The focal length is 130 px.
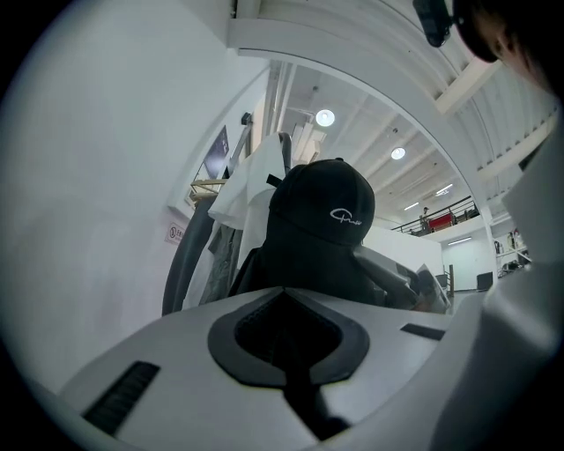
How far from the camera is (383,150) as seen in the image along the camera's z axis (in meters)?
4.03

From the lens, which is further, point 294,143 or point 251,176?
point 294,143

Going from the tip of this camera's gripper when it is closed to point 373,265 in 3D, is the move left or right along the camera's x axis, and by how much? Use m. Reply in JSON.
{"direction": "right", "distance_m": 0.098}

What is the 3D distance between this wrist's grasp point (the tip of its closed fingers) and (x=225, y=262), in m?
0.31

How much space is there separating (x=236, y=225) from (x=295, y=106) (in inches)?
170.02

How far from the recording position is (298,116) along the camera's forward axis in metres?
3.31

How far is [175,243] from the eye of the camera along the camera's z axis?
2.261 feet

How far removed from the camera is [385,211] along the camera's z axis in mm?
7106

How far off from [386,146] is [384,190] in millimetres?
3097

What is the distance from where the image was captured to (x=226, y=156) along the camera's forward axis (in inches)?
47.31

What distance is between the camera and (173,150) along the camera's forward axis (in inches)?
19.65

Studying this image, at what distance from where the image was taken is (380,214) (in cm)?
712.2

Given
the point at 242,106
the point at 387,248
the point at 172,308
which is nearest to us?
the point at 172,308

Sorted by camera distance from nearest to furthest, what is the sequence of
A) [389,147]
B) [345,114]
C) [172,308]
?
[172,308], [345,114], [389,147]

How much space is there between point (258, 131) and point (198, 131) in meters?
3.30

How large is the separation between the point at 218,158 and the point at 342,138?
16.028ft

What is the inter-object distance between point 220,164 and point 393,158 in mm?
6166

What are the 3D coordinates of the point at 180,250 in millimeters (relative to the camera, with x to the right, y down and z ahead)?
(-343, 89, 381)

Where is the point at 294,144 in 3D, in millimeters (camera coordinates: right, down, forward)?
(442, -2817, 4234)

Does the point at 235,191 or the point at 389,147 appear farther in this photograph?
the point at 389,147

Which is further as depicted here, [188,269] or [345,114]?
[345,114]

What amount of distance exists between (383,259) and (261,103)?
3.78 metres

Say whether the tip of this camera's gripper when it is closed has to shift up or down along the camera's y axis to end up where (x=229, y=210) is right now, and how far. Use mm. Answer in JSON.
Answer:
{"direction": "up", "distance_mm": 88}

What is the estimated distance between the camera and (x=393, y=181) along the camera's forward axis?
17.094 ft

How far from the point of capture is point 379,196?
680.0 cm

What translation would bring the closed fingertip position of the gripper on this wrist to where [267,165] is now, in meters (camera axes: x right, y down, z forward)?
(-0.044, -0.198, 0.198)

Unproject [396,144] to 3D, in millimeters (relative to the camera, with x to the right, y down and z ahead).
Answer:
(4195, -2932, 3566)
